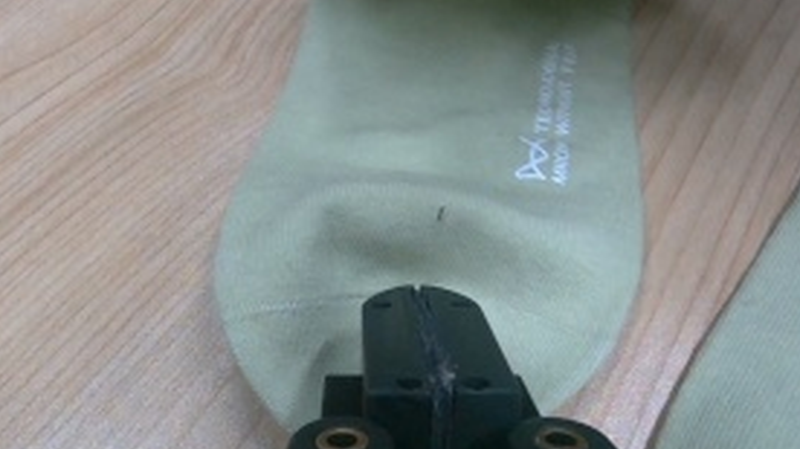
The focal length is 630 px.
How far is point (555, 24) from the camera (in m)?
0.150
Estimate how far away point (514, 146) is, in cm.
12.3
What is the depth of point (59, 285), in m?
0.123
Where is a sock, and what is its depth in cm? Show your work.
Position in the image: (444, 169)
Edge pixels: (233, 201), (639, 201)
Size in the image = 639 - 233 = 406 px
Actual size: about 8.3 cm
Distance = focal length * actual size / size in the image = 630 * 8.3 / 406 = 12.9 cm
